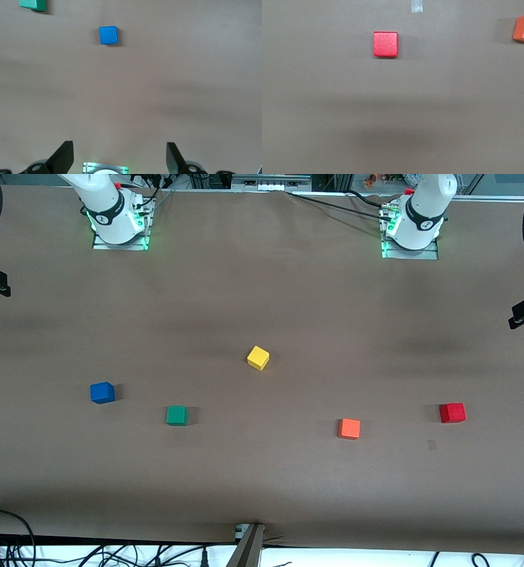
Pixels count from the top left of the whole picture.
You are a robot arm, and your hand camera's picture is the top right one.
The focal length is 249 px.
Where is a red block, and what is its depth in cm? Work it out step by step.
Position in the image: (385, 44)
Edge pixels: (385, 31), (385, 57)
Size in the image = 57 - 31 = 26 px
True size: about 5.3 cm
Distance = focal length * true size / size in the image = 249 * 5.3 / 26 = 50.8 cm
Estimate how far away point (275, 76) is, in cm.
55.5
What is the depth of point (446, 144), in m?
0.588
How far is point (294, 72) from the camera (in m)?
0.554
